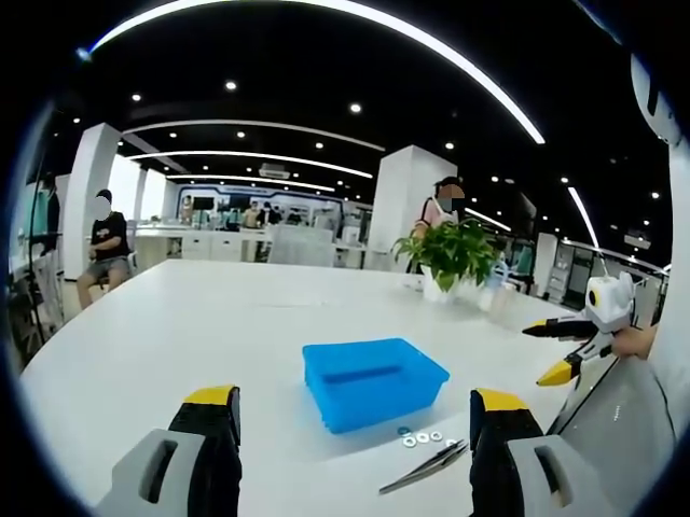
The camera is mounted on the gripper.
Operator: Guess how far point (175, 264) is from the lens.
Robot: Roughly 0.76 meters.
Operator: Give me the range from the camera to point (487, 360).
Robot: Roughly 0.42 meters.
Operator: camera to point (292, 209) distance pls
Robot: Roughly 4.82 meters.
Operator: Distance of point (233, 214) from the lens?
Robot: Roughly 4.46 meters.
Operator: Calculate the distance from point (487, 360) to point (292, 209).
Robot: Roughly 5.07 meters.
